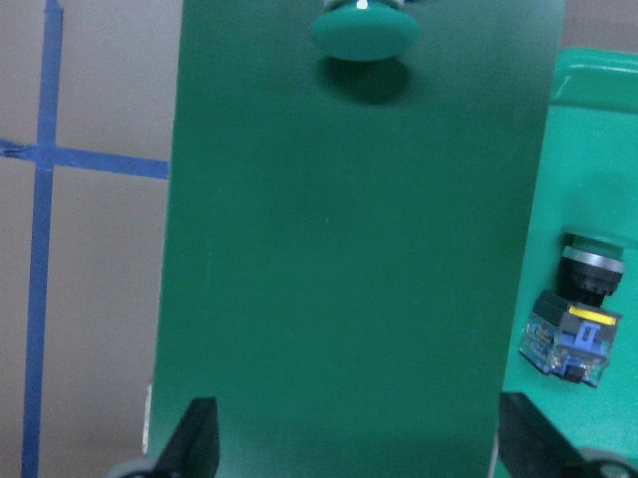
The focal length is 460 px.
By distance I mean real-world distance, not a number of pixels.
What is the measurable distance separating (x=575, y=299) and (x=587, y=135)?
0.091 m

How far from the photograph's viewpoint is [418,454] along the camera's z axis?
0.668ft

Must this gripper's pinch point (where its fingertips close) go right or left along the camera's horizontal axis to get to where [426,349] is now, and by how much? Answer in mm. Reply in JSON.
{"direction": "right", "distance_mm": 33}

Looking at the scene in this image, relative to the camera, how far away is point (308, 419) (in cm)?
20.3

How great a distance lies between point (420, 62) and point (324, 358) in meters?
0.129

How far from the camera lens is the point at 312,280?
196mm

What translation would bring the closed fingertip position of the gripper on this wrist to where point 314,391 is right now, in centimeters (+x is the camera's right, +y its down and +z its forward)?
(-1.5, 0.9, 4.1)

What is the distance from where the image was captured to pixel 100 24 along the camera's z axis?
0.251 meters

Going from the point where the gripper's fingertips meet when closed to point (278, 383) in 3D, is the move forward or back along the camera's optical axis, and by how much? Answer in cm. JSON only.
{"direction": "forward", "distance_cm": 4.1}

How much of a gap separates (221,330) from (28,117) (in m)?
0.171

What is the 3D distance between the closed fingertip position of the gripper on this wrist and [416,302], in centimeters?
5.5

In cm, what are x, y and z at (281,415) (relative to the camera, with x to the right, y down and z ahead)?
(-1.7, 7.7, 20.2)

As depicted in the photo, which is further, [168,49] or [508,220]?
[168,49]

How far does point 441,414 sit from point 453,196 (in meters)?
0.095

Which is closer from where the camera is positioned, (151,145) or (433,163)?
(433,163)

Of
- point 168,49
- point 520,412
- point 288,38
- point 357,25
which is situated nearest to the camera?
point 520,412

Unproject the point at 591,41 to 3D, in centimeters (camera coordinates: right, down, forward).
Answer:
(14.9, -10.9, 25.4)

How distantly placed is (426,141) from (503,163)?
0.108 feet

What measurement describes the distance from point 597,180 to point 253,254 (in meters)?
0.197

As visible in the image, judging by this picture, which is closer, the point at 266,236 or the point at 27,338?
the point at 266,236

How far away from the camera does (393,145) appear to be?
0.190 meters

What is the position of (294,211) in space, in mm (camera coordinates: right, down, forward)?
(-11, -11, 192)

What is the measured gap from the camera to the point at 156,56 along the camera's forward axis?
9.95 inches

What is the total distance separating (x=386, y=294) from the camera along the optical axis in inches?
7.71

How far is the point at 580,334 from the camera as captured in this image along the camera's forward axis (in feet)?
0.767

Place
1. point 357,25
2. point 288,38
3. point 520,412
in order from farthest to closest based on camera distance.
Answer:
point 288,38 > point 357,25 > point 520,412

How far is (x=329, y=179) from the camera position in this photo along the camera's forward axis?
191 mm
